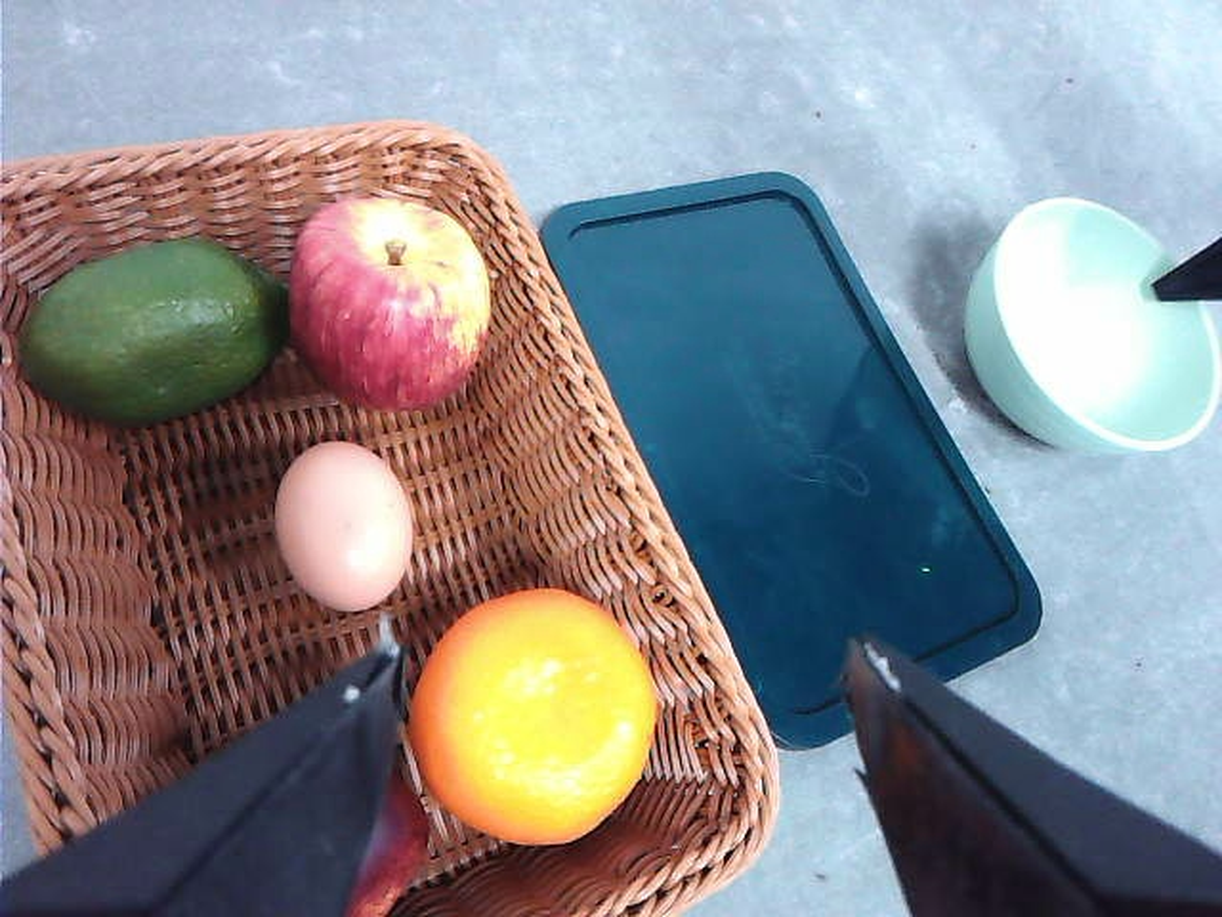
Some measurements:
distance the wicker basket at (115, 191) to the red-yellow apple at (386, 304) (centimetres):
10.7
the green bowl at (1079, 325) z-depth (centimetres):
50.1
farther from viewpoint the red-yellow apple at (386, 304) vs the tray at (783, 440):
tray
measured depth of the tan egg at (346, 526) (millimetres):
285
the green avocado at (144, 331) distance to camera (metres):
0.279
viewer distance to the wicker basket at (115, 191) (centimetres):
30.2
